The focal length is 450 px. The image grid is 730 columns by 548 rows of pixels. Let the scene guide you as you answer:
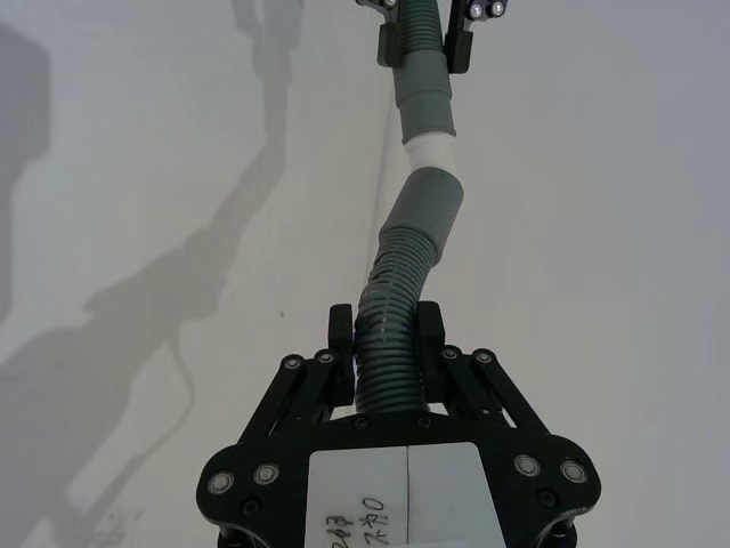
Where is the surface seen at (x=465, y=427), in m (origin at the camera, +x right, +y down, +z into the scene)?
(0.025, 0.040, 0.115)

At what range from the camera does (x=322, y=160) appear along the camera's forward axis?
1.004 feet

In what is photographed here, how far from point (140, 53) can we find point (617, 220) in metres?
0.457

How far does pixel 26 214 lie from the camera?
0.170 m

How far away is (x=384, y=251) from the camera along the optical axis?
0.170 m

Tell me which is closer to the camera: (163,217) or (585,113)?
(163,217)

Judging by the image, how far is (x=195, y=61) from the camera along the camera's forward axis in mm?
220

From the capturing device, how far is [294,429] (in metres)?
0.115

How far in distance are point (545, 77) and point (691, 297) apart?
0.276m

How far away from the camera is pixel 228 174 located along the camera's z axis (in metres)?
0.241

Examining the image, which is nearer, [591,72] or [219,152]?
[219,152]

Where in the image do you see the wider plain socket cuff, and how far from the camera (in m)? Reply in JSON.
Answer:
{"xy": [432, 206], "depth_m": 0.175}

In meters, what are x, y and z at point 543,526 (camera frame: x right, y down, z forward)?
(0.037, 0.053, 0.094)

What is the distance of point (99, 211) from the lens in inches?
7.50

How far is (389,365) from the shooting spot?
0.150 meters

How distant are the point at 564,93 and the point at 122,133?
43.9cm

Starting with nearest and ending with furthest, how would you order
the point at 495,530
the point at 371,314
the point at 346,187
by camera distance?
the point at 495,530
the point at 371,314
the point at 346,187

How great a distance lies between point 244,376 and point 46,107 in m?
0.161
